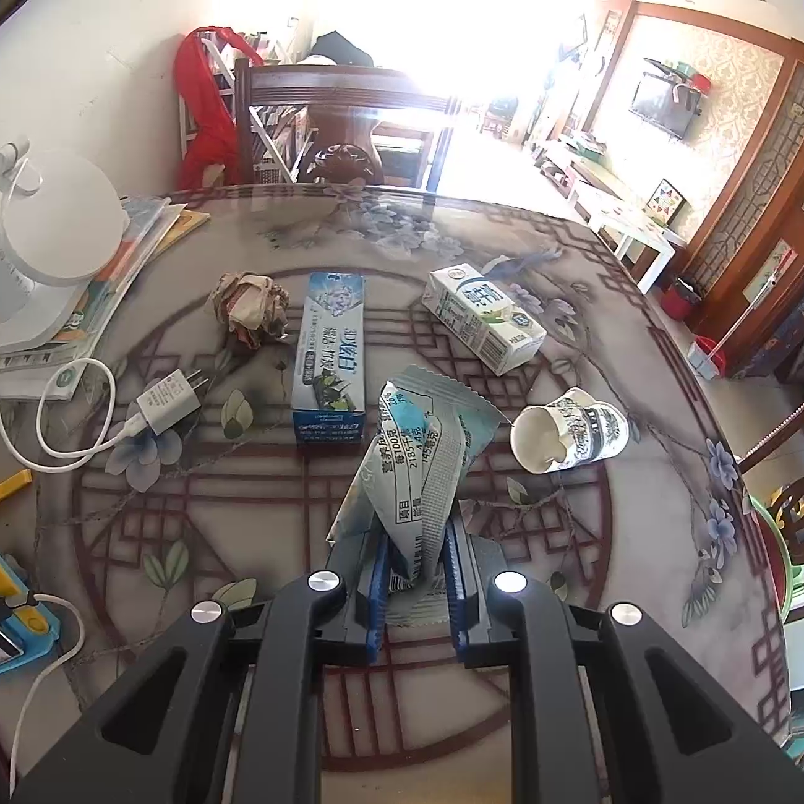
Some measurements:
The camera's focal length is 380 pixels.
Q: Which vertical rule-of-thirds line is the paper cup nearer to: left or right?
A) left
B) right
A: B) right
Q: Which way should the paper cup slide to reach the farther side edge of the photo, left or right?
A) left
B) right
A: A) left
